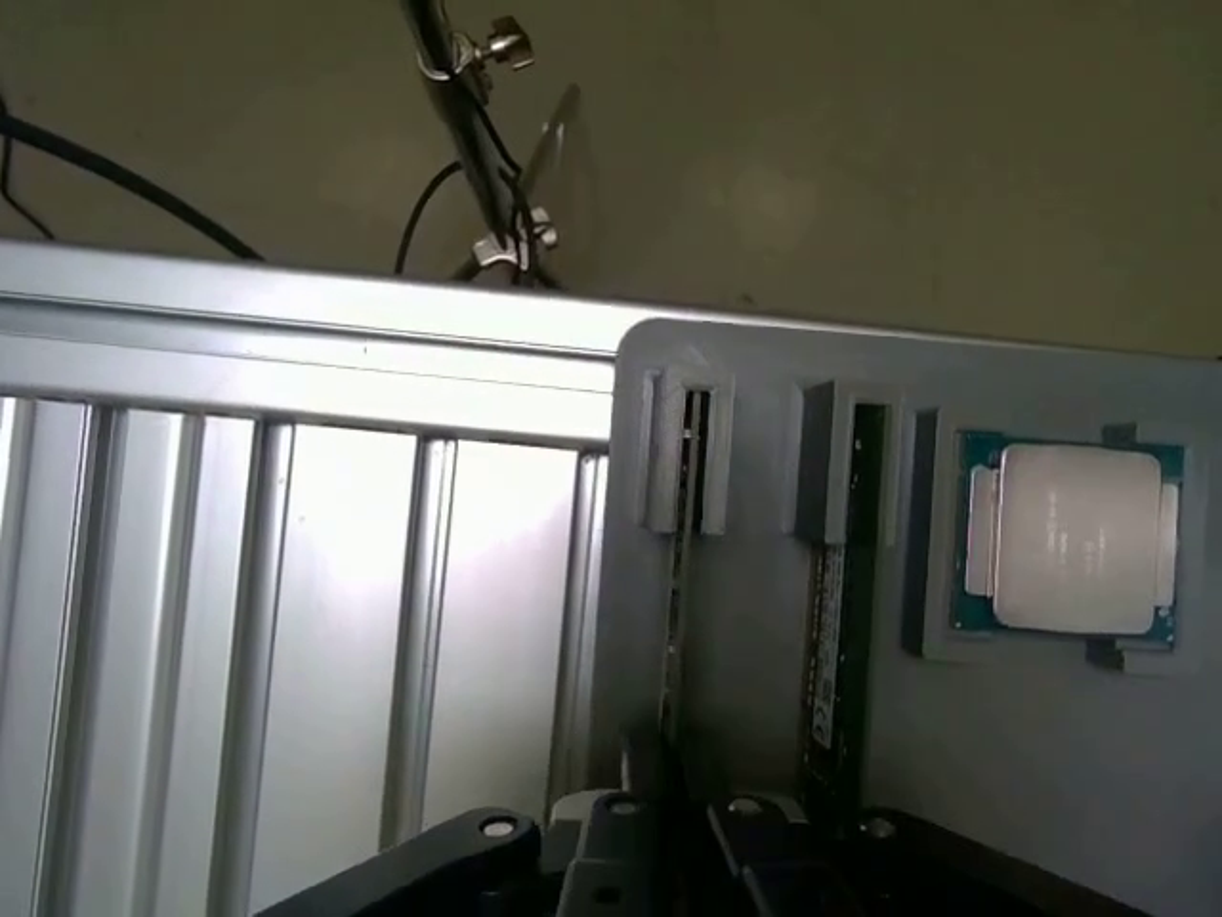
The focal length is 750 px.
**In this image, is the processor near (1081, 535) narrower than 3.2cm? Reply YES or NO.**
NO

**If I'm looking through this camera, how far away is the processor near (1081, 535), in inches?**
Close to 6.6in.

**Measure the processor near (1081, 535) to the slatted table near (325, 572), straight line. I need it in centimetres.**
17.7cm

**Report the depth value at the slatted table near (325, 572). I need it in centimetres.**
Maybe 18.3cm.

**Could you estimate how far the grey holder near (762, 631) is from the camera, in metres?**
0.178m, roughly.

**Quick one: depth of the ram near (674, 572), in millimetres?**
Maybe 173mm.

